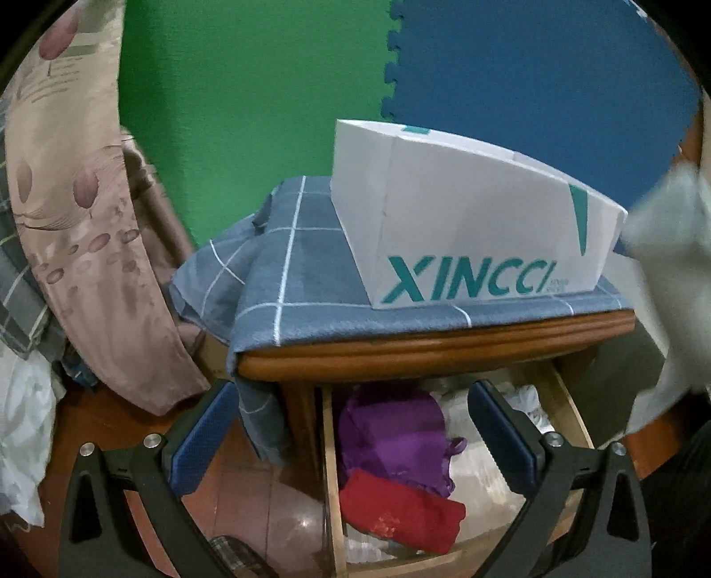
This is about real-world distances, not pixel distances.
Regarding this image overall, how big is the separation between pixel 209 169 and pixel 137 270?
261 millimetres

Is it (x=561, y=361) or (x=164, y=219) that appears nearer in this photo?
(x=561, y=361)

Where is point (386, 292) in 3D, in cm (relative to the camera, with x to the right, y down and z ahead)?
(2.2, -0.7, 17.9)

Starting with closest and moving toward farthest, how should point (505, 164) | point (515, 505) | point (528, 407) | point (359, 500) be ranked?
point (505, 164), point (359, 500), point (515, 505), point (528, 407)

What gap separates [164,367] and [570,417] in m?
0.750

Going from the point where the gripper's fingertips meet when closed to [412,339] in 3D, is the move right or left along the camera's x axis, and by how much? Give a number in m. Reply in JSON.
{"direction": "right", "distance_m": 0.038}

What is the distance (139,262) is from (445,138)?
0.560m

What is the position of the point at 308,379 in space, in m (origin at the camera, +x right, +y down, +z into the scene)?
(-0.029, 0.049, 0.171)

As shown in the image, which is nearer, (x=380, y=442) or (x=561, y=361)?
(x=380, y=442)

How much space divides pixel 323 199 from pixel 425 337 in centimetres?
25.6

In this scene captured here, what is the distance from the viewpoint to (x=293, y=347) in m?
0.163

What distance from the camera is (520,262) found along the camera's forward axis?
0.599 ft

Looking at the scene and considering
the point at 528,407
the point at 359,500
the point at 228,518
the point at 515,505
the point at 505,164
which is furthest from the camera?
the point at 228,518

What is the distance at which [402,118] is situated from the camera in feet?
1.464

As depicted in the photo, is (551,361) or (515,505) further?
(551,361)

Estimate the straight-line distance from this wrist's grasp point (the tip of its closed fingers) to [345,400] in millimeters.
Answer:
188

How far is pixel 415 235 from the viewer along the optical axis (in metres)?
0.154

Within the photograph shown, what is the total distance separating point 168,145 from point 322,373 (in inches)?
24.30

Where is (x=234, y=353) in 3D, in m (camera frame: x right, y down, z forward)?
(-0.075, 0.032, 0.160)

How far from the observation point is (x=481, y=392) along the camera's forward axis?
3.73 inches

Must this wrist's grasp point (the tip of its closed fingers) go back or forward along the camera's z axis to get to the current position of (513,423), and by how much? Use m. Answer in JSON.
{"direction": "back", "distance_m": 0.058}

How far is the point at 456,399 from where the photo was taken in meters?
0.325

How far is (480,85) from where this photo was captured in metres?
0.377

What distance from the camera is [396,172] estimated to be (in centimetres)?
12.8

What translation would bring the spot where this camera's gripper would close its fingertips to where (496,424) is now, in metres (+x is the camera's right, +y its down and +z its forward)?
(0.050, 0.008, -0.050)

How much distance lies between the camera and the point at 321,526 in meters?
0.408

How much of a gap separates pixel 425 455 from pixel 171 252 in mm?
630
